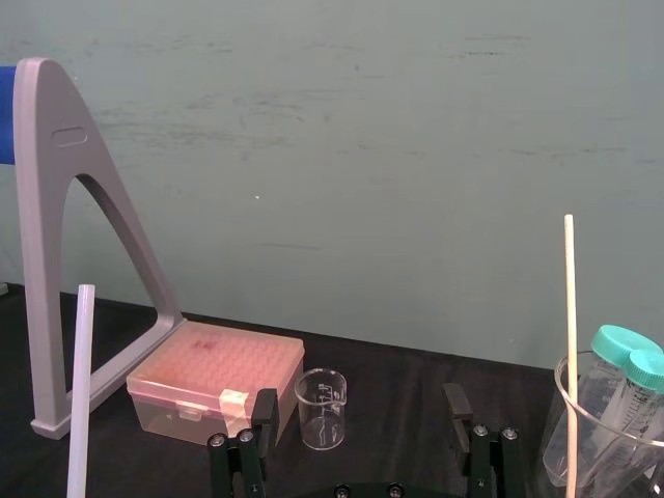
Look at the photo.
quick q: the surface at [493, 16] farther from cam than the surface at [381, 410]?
yes
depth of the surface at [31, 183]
11.1 inches
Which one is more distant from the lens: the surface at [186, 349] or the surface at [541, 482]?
the surface at [186, 349]
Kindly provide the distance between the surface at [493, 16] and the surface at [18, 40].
30.7 inches
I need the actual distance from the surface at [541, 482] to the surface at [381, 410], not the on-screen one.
4.9 inches
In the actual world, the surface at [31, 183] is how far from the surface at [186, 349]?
6.5 inches
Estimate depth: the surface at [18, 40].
27.8 inches
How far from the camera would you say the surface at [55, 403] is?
12.3 inches
